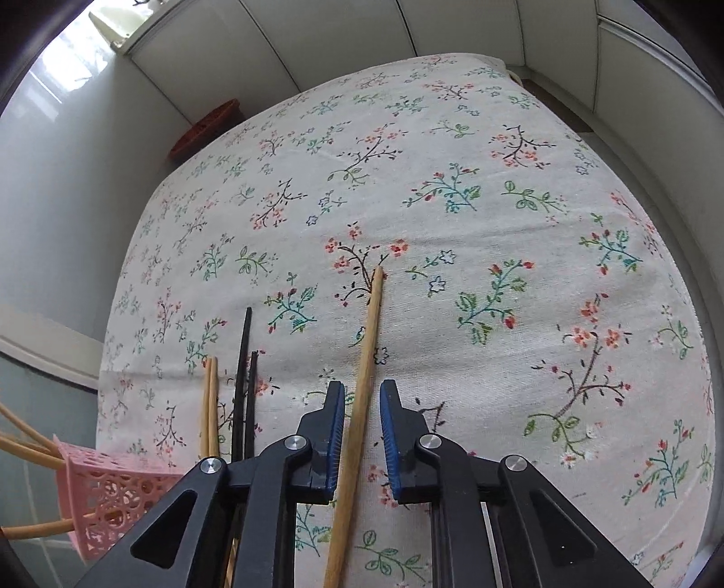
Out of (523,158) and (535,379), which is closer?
(535,379)

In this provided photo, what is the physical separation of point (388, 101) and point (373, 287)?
21.5 cm

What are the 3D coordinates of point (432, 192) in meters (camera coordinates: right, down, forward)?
(0.045, -0.081, 0.163)

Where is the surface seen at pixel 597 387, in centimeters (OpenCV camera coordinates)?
(10.9, 3.2, 9.3)

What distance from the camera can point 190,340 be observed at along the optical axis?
19.4 centimetres

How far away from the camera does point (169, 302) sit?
0.733 ft

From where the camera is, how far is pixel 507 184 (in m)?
0.147

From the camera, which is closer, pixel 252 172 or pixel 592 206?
pixel 592 206

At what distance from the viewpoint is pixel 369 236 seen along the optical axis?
0.547 ft

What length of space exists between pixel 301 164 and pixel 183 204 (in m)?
0.193

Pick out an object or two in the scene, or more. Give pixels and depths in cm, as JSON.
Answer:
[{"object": "flowered cloth", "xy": [453, 190], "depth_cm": 15.8}]

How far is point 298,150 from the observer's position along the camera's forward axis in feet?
0.764

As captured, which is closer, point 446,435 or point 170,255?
point 446,435

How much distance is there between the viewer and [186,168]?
336 mm

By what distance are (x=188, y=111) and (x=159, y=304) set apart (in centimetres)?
90.1

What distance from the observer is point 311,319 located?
16.1cm

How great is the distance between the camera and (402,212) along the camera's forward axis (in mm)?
165

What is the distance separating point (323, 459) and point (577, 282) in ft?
0.467
